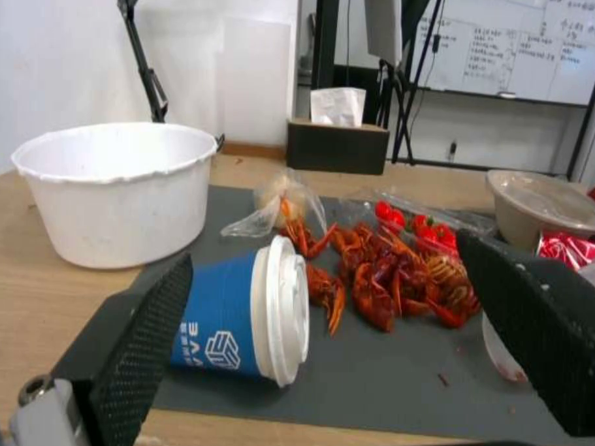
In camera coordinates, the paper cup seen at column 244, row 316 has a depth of 0.22 m.
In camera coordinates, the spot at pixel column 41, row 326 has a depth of 0.29 m.
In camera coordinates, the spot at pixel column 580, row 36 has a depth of 2.30 m.
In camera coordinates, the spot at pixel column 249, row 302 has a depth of 0.23 m.
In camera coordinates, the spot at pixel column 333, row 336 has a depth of 0.31 m.
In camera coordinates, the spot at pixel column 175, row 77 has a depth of 0.77 m.
